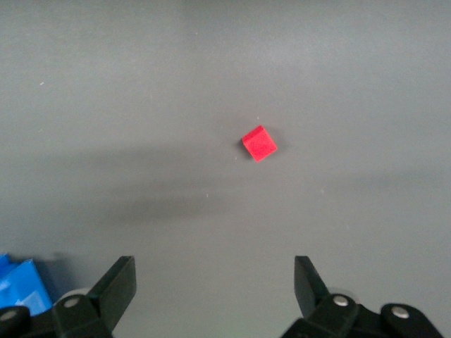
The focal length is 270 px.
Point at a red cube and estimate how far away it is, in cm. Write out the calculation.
Position in the image: (258, 144)
Endpoints: (251, 132), (267, 155)
Size in pixels = √((267 - 251)² + (155 - 132)²) = 28 px
Actual size ≈ 4.1 cm
Depth = focal length · actual size / size in pixels = 270 · 4.1 / 28 = 39.5 cm
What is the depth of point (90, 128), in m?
0.402
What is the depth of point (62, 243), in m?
0.462
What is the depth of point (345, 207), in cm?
45.1
